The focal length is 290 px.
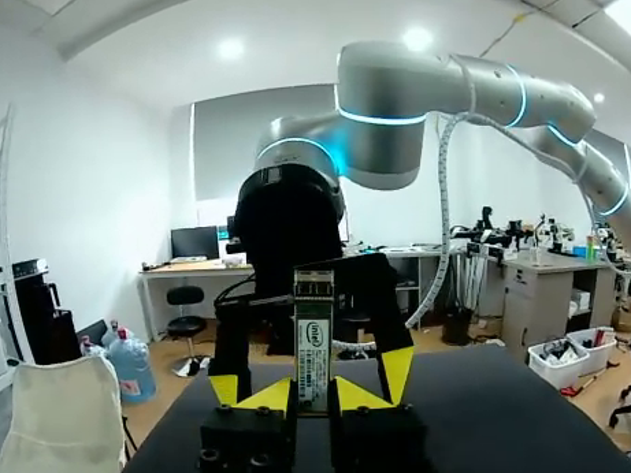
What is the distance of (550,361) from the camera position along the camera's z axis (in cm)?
117.7

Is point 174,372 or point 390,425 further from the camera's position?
point 174,372

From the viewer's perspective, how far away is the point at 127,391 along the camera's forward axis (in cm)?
138.8

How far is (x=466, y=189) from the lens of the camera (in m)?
2.752

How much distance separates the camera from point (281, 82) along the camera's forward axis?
2.797 m

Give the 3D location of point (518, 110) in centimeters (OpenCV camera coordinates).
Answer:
(26.2, -17.6, 28.3)

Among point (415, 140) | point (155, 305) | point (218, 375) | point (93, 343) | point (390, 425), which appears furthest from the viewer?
point (155, 305)

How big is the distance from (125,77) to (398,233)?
3.121m

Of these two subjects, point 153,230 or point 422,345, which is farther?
point 153,230

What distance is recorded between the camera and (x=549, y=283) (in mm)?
1381

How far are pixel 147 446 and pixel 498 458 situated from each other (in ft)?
1.604

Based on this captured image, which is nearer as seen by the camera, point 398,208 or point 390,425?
point 390,425

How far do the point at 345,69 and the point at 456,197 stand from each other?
292.1cm

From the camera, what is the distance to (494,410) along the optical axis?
32.2 cm

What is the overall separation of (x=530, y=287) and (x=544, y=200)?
6.051ft

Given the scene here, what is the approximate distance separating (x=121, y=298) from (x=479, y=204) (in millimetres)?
3639

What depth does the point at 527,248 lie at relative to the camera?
1727 millimetres

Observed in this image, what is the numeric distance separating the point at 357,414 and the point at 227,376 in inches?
4.18

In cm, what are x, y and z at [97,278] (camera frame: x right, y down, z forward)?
(-176.4, 27.9, 183.3)

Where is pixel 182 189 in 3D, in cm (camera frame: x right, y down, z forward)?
(-150.9, -57.4, 303.4)

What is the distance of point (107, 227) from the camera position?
2000 millimetres

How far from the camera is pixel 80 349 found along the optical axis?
111.7cm

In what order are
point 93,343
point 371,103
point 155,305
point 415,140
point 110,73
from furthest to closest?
point 155,305 > point 110,73 > point 93,343 > point 415,140 > point 371,103
